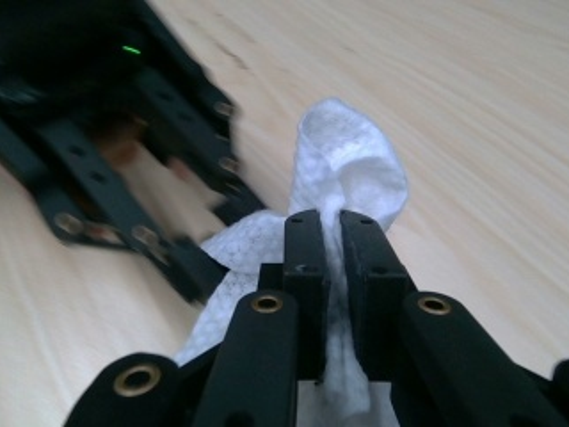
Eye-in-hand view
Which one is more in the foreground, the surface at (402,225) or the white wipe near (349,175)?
The white wipe near (349,175).
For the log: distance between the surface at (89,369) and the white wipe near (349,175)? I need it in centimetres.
13.3 cm.
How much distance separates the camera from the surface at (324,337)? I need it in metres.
0.080 m.
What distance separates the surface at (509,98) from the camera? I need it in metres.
0.270 m.
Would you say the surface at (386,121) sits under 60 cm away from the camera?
Yes.
